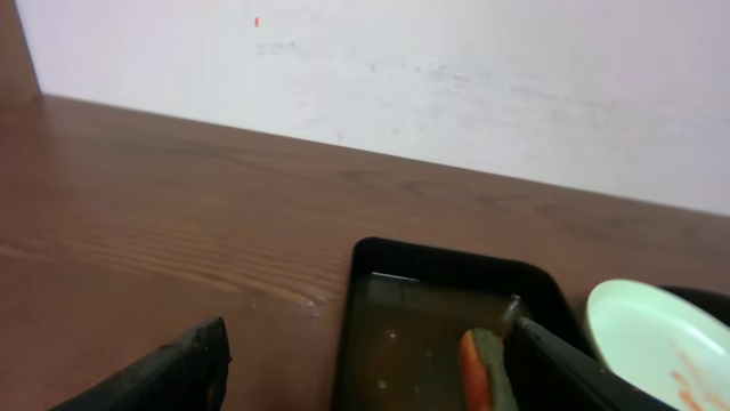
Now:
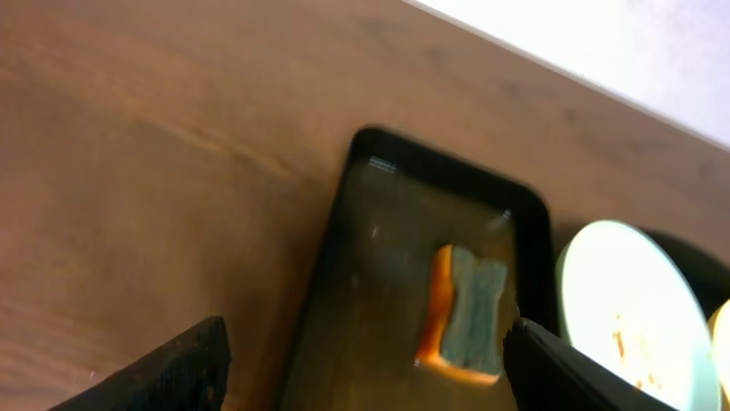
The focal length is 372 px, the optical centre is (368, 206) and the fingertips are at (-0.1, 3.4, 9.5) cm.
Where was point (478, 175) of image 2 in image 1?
[475, 263]
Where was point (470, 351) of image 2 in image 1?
out of view
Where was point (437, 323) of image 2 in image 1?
[481, 408]
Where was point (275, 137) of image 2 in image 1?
[282, 270]
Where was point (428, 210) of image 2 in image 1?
[439, 308]
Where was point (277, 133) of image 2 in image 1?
[283, 266]
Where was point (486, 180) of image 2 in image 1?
[485, 267]
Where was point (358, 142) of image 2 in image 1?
[358, 253]
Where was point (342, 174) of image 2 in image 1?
[348, 287]
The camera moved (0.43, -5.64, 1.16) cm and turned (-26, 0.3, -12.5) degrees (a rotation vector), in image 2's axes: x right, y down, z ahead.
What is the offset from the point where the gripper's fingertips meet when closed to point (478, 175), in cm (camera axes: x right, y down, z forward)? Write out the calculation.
In image 1: (475, 263)
Lens distortion: small
With the camera's turn undone = (475, 263) rotated by (26, -0.3, 12.5) degrees = (479, 114)
Disparity in y = 114 - 175 = -61 px
Pixels from centre = 114 - 206 = -92 px
Depth = (focal length * move down - pixels from centre * move ahead) / disparity = (372 * (-5.64) - (-92) * 1.16) / (-61) = (-2098.08 - (-106.72)) / (-61) = -1991.36 / (-61) = 32.6 cm
Right of the camera = (x - centre x) * depth / focal length = (478 - 368) * 32.6 / 372 = 9.6 cm
Down from the camera = (y - centre y) * depth / focal length = (175 - 206) * 32.6 / 372 = -2.7 cm
Offset = (right, down, depth) - fingertips = (9.6, -2.7, 32.6) - (-0.1, 3.4, 9.5) = (9.7, -6.1, 23.1) cm
Between the fingers? no
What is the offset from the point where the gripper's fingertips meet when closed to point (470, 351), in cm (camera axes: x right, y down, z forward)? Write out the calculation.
In image 1: out of view, so can't triangulate
Estimated depth ≈ 25.1 cm
Right of the camera = (x - centre x) * depth / focal length = (470 - 368) * 25.1 / 372 = 6.9 cm
Down from the camera = (y - centre y) * depth / focal length = (351 - 206) * 25.1 / 372 = 9.8 cm
Offset = (right, down, depth) - fingertips = (6.9, 9.8, 25.1) - (-0.1, 3.4, 9.5) = (7.0, 6.4, 15.6) cm
Between the fingers? no
